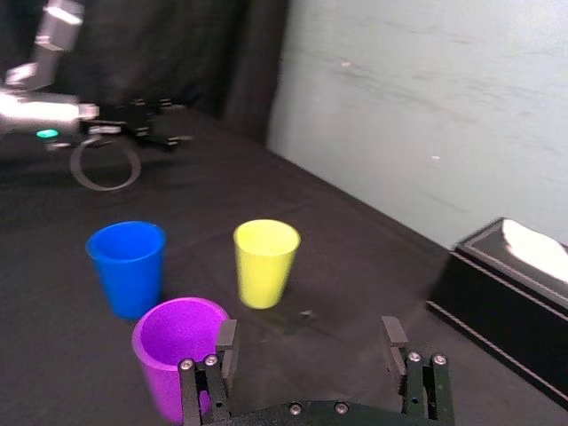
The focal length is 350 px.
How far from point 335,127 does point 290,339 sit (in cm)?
75.5

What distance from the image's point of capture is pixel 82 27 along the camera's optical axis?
0.759m

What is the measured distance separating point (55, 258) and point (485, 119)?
0.759 m

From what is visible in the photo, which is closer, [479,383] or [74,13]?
[479,383]

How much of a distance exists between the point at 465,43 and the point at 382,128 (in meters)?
0.253

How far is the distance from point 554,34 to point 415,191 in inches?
15.12

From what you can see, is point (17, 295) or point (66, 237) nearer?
point (17, 295)

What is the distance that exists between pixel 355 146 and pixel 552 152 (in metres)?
0.451

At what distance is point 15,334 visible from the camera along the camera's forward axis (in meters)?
0.316

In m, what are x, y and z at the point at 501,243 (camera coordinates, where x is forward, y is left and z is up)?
(0.382, -0.236, -0.027)

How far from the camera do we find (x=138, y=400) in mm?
280

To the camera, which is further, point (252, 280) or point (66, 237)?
point (66, 237)

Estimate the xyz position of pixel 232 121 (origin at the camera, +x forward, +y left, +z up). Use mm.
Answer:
(1077, 167, 301)

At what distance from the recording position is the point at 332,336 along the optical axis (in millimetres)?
363

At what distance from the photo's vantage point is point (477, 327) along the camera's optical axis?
372 mm

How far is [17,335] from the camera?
0.315 metres

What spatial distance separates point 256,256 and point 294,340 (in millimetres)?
96

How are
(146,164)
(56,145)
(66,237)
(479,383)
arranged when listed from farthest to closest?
(146,164) > (56,145) > (66,237) > (479,383)

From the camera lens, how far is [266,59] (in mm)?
949

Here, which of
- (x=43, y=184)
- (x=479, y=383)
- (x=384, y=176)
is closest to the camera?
(x=479, y=383)

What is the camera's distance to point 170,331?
0.280 metres

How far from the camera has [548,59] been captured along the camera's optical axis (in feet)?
1.923

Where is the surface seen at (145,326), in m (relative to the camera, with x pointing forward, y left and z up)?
(0.254, 0.104, -0.079)
